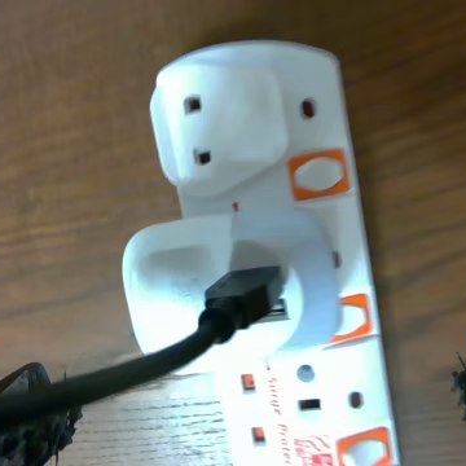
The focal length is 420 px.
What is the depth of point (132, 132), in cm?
18.2
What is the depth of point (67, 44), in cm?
18.1
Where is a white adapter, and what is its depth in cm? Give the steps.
Pixel: (247, 97)
Endpoints: (125, 283), (367, 245)
Apparent size = √((367 − 125)² + (283 − 245)²) = 245 px
True size ≈ 8.5 cm
Depth = focal length × true size ÷ apparent size = 420 × 8.5 ÷ 245 = 14.6 cm
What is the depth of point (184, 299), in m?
0.127
